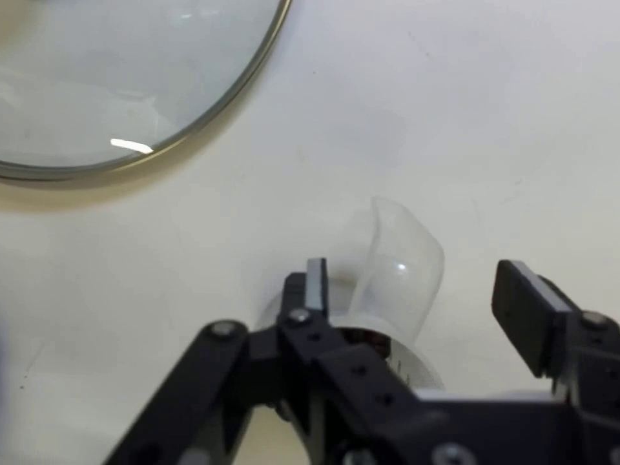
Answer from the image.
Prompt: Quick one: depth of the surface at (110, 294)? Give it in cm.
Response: 25.1 centimetres

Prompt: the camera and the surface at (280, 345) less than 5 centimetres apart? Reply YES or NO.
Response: NO

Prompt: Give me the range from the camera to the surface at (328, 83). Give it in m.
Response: 0.232 metres

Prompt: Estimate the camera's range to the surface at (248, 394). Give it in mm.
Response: 116 millimetres

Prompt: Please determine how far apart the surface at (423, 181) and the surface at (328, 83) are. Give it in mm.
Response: 69 millimetres

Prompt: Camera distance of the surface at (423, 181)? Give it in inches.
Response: 9.5 inches

